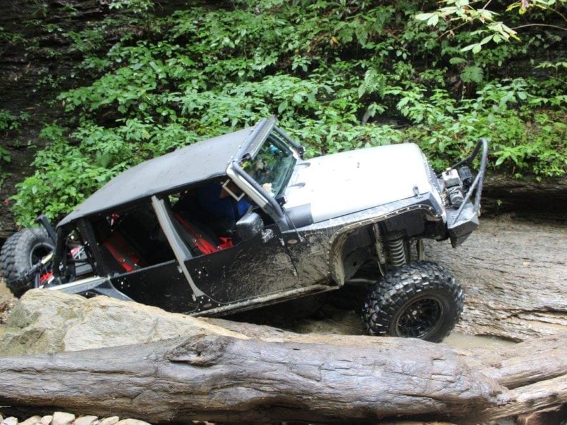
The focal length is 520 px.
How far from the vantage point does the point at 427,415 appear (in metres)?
3.23

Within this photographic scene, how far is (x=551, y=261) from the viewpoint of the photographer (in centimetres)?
531

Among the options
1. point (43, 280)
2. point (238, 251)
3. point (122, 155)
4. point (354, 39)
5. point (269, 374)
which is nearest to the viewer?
point (269, 374)

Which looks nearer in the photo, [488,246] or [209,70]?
[488,246]

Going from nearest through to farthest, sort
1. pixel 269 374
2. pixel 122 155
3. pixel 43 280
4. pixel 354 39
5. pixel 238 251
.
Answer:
pixel 269 374
pixel 238 251
pixel 43 280
pixel 122 155
pixel 354 39

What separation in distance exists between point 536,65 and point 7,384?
758 cm

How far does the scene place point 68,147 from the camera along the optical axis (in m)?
7.66

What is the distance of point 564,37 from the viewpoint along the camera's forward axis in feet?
24.9

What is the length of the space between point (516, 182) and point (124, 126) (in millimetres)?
5437

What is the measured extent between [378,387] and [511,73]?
6.13 metres

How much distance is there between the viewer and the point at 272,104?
7803 millimetres

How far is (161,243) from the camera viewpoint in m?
4.76

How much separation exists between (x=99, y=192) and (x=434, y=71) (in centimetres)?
534

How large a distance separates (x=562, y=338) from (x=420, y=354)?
52.1 inches

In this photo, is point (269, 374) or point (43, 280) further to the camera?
point (43, 280)

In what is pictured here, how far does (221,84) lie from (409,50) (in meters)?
3.06

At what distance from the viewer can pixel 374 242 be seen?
14.1 ft

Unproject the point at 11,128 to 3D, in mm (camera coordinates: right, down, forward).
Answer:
(-4400, -1359, 8372)

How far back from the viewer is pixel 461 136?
6.65m

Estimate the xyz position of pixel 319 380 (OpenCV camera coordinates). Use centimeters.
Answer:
(22, 101, 314)

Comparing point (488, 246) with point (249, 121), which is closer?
point (488, 246)

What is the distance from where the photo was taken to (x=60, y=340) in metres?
3.88

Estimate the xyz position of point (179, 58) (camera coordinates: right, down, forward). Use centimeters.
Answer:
(-174, -257, 869)
